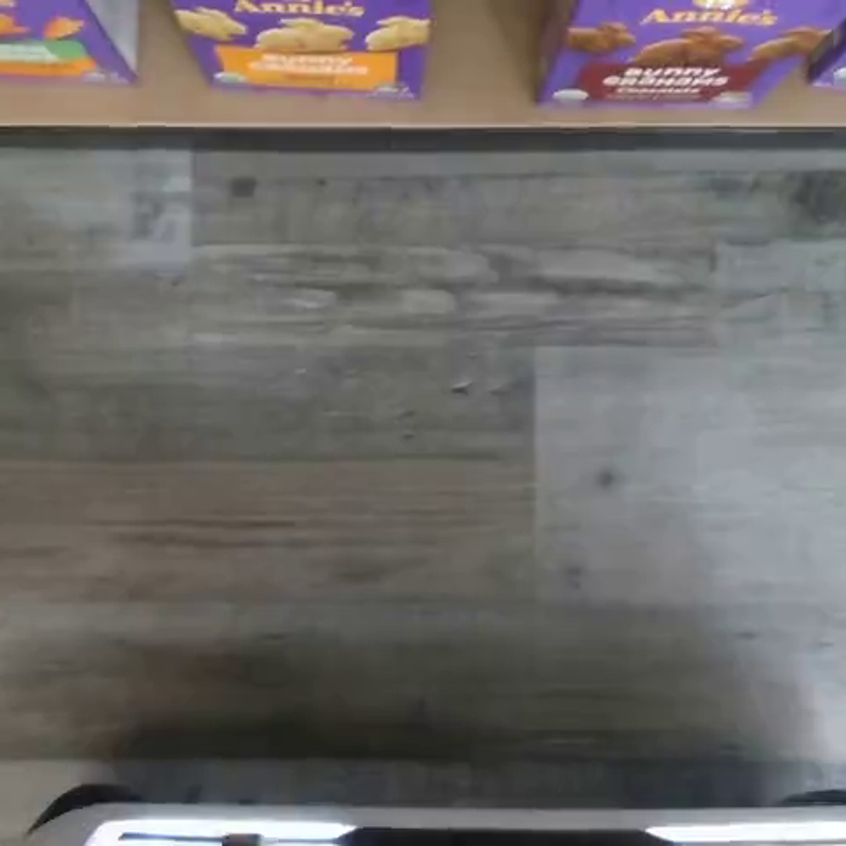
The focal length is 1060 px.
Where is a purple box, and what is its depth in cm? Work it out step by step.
Position in the image: (312, 44)
Endpoints: (192, 49), (425, 49)
Span in pixels = 425 - 192 = 233 px
Real span ≈ 13.5 cm
Depth = focal length × real span / span in pixels = 1060 × 13.5 / 233 = 61.4 cm
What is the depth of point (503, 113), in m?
0.695
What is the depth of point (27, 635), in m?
0.768
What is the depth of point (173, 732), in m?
0.764
